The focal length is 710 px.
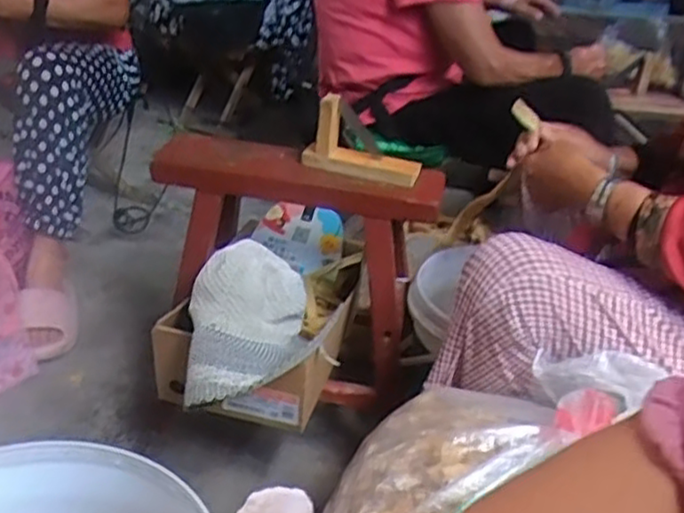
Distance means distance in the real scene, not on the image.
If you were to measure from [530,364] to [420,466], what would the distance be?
18.9cm

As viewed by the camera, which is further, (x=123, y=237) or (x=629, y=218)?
(x=123, y=237)

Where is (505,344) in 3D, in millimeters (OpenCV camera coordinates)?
(181, 98, 782)

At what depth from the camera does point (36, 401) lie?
1.167 meters

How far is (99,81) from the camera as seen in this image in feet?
4.495

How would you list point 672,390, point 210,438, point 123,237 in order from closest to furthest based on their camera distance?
point 672,390 < point 210,438 < point 123,237

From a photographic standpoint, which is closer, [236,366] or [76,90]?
[236,366]

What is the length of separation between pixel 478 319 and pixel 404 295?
13.97 inches

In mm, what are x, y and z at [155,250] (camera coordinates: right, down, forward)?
(-453, -14, 1716)

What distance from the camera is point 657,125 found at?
169.9 cm

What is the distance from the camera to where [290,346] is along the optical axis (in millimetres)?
931

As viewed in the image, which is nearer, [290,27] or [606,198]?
[606,198]

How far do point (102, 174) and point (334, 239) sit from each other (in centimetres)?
84.1

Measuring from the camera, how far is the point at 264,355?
0.839 m

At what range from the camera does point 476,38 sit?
1.259 m

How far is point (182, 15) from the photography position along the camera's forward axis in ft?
6.995

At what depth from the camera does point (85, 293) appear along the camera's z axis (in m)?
1.428

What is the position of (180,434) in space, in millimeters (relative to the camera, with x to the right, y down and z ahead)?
(-254, 281, 1112)

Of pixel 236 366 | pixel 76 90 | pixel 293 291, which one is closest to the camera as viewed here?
pixel 236 366

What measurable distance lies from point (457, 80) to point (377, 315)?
2.221ft

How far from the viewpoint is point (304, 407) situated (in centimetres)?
91.5

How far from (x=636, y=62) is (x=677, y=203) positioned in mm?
1396

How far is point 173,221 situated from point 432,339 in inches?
38.31
